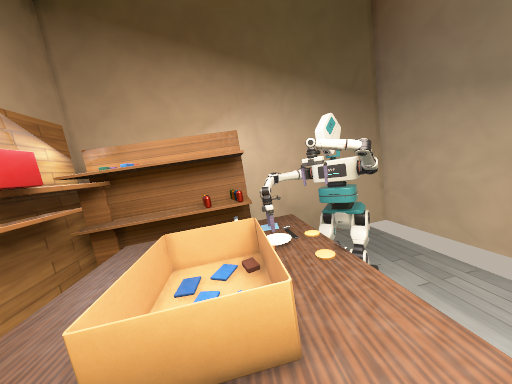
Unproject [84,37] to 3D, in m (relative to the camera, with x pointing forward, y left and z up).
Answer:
(2.242, 2.037, 1.835)

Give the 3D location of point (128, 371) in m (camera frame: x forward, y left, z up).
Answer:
(0.378, 0.256, -0.360)

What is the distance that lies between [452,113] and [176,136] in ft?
10.353

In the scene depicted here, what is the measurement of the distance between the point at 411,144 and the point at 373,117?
2.309 ft

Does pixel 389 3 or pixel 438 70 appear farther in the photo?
pixel 389 3

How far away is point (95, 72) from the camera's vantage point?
90.36 inches

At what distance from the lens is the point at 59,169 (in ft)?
5.506

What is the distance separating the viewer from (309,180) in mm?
2835

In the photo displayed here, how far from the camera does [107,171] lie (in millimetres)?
1544

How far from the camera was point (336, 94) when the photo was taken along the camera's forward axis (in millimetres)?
2757

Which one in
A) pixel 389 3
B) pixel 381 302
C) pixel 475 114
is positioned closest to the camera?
pixel 381 302

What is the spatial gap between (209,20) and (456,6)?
2.617 m

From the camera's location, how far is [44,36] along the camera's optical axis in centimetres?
218.5

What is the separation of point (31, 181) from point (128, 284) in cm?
98.8

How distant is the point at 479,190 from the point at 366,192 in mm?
1216

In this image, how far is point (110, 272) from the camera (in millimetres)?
1064

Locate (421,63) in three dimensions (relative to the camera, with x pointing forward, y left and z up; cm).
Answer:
(218.2, -191.3, 148.5)

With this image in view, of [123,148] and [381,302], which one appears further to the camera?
[123,148]

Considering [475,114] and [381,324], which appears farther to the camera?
[475,114]

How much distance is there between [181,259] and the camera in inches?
37.09

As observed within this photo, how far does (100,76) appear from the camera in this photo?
2.307m

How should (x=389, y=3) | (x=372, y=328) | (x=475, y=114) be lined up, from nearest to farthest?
(x=372, y=328) < (x=475, y=114) < (x=389, y=3)

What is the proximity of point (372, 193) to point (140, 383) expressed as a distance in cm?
337.8
